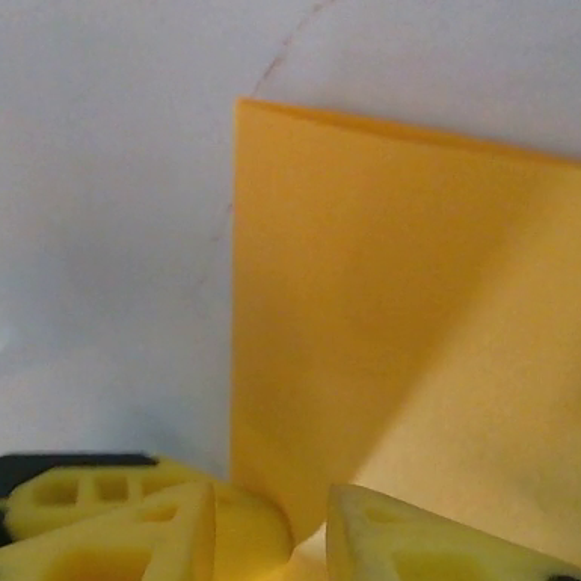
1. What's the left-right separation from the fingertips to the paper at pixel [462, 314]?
1.2 in right
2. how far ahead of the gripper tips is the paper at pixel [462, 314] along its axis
approximately 0.6 in
